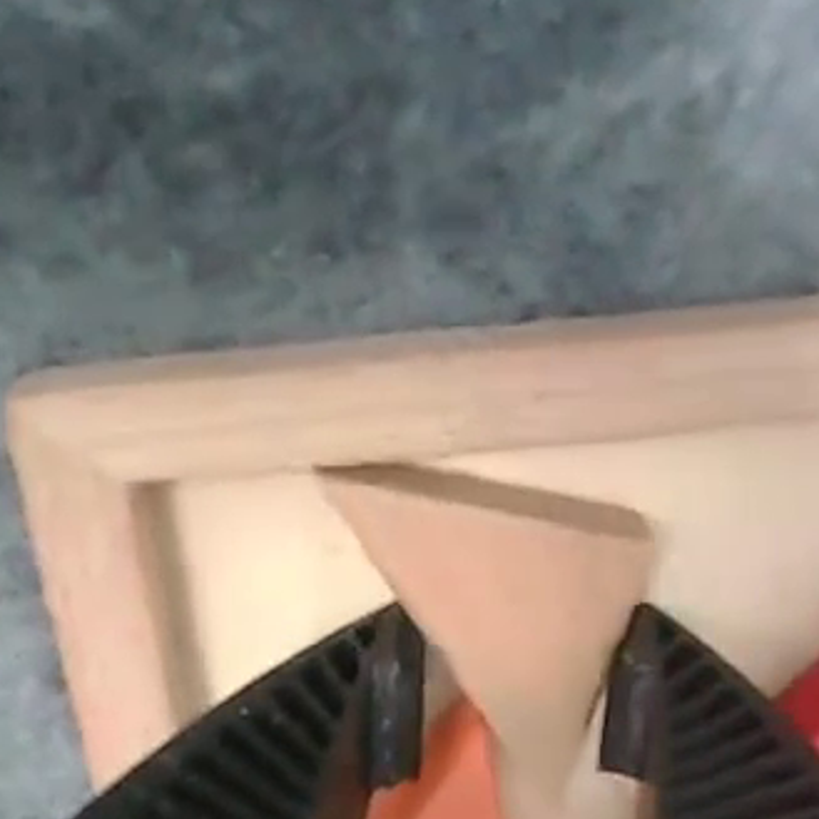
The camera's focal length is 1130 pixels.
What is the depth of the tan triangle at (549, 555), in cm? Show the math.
Actual size ≈ 2.3 cm
Endpoints: (429, 637), (621, 507)
Size in pixels = √((621 − 429)² + (637 − 507)²) = 232 px
Distance from the camera = focal length × actual size ÷ size in pixels = 1130 × 2.3 ÷ 232 = 11.2 cm
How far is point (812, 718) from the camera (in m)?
0.122
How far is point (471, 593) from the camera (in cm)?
11.2
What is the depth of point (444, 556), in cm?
11.0
